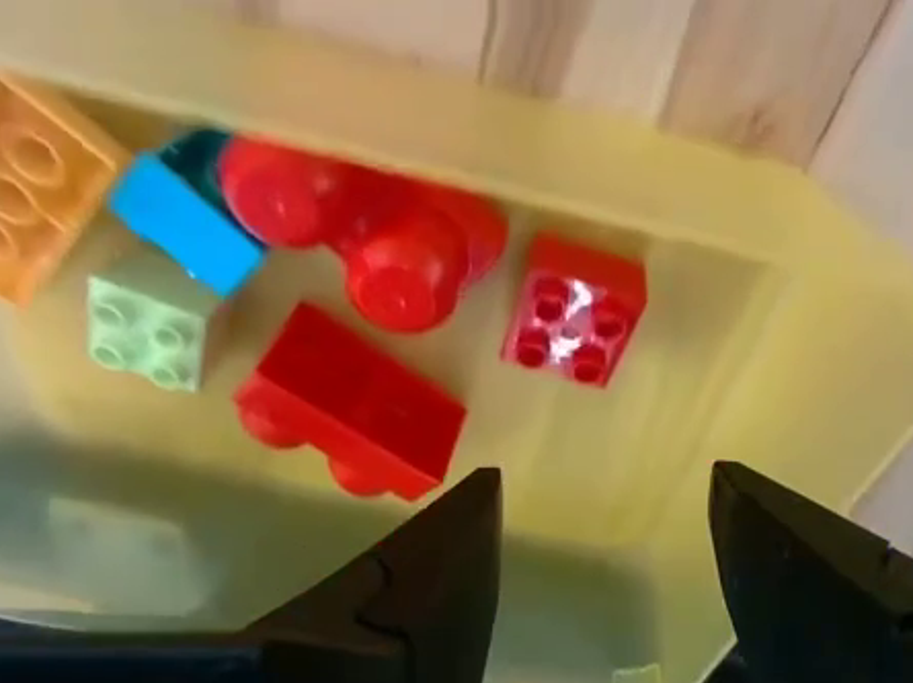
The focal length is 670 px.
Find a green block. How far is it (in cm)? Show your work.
Position in the image: (152, 308)
Edges: (88, 299), (210, 335)
Size in the image = √((210 − 88)² + (335 − 299)²) = 127 px
Actual size ≈ 3.4 cm
Distance = focal length × actual size ÷ size in the image = 670 × 3.4 ÷ 127 = 17.9 cm
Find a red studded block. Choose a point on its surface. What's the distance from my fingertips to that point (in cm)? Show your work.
Where the fingertips would meet: at (609, 492), depth ≈ 11.0 cm
Red studded block: at (579, 308), depth ≈ 17.0 cm
Forward = object depth − fingertip depth = 17.0 − 11.0 = 6.0 cm
Right of the fingertips ≈ -0.2 cm
Down from the fingertips ≈ -3.6 cm
Straight-line distance = √(forward² + right² + down²) = √(6.0² + (-0.2)² + (-3.6)²) = 7.0 cm
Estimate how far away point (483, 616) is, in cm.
8.9
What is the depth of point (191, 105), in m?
0.110
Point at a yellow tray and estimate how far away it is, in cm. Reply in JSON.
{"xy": [93, 503], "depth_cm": 24.6}
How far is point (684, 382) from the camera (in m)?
0.211
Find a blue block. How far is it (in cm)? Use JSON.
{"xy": [165, 202], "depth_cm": 14.7}
